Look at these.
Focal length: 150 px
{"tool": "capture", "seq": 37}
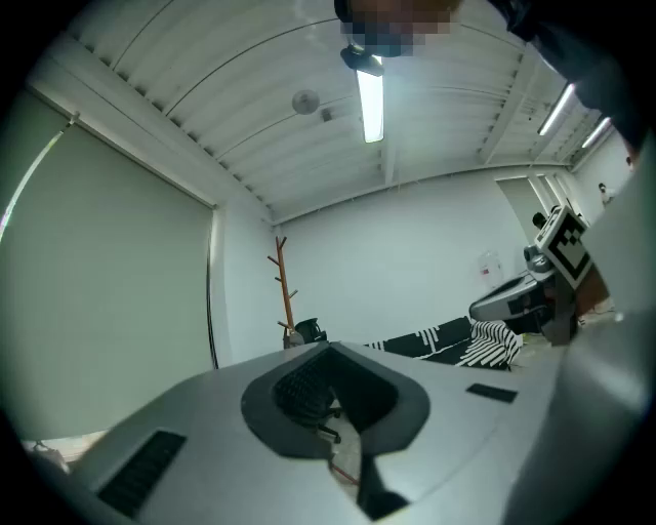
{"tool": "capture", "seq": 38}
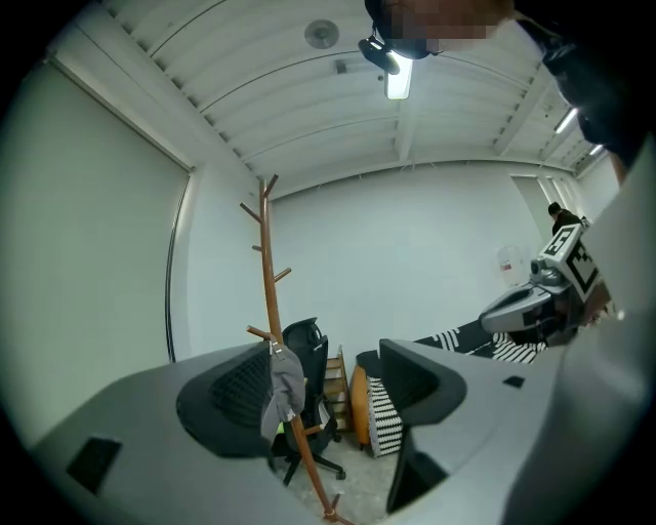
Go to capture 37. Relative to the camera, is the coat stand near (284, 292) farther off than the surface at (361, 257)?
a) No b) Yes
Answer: a
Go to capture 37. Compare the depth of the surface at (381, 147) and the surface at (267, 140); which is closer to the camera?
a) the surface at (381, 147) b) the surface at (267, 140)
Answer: b
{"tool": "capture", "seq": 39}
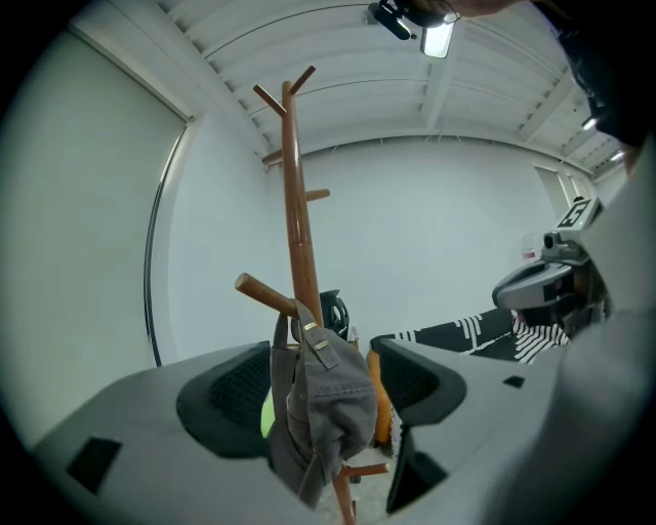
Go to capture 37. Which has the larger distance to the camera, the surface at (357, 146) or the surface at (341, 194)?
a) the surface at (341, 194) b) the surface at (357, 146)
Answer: a
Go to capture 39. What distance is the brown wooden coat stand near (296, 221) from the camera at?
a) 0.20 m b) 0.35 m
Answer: a
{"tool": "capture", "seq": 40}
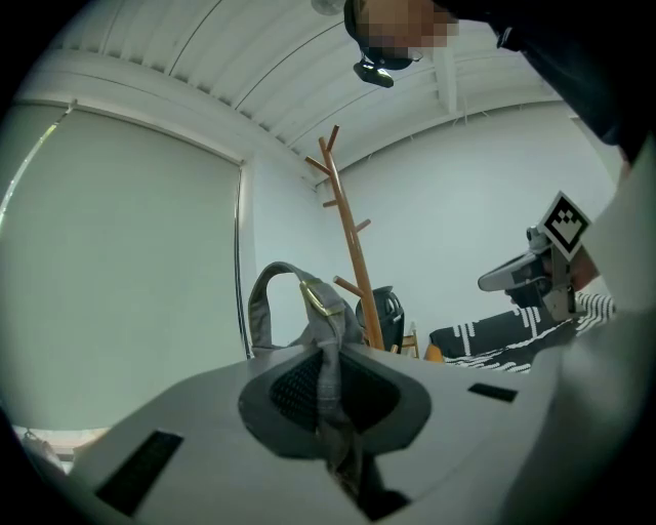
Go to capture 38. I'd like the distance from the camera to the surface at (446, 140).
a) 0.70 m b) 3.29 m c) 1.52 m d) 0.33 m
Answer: c
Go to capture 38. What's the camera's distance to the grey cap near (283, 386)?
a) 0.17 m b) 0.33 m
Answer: b
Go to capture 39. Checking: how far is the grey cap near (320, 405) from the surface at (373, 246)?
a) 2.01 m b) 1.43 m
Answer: b
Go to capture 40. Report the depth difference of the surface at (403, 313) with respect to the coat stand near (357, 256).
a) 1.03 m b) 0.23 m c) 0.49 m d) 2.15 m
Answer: c
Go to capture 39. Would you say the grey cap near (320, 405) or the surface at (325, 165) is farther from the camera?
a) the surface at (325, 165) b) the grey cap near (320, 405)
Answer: a
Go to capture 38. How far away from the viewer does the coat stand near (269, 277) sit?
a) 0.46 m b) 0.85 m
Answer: a
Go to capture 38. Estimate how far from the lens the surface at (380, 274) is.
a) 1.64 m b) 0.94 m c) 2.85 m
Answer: a
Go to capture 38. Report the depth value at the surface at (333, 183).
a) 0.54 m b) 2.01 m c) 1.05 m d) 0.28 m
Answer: b
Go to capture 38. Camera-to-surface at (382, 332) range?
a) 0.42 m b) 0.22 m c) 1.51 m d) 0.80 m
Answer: c
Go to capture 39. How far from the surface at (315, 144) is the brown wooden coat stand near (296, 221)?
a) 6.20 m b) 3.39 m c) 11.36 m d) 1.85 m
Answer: d
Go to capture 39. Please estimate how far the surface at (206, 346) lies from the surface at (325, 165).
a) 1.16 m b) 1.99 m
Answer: b
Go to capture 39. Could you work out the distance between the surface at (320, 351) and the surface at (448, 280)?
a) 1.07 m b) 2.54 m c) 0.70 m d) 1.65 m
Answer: d
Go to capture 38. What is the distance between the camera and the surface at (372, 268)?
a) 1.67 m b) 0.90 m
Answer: a
